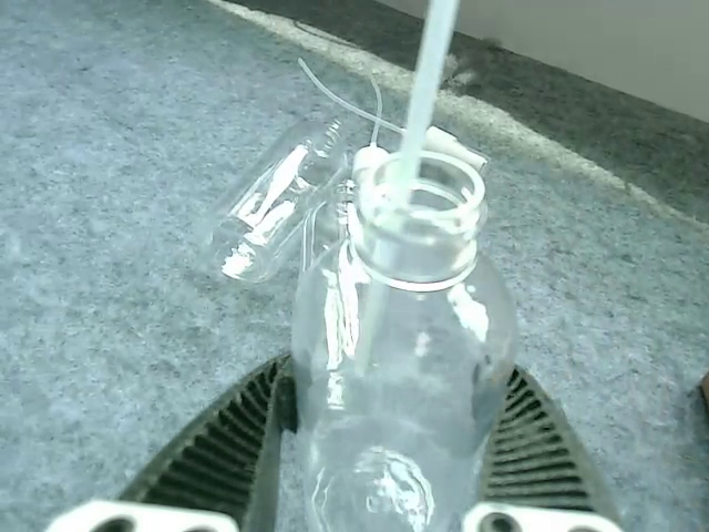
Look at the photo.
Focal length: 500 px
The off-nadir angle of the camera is 43 deg.
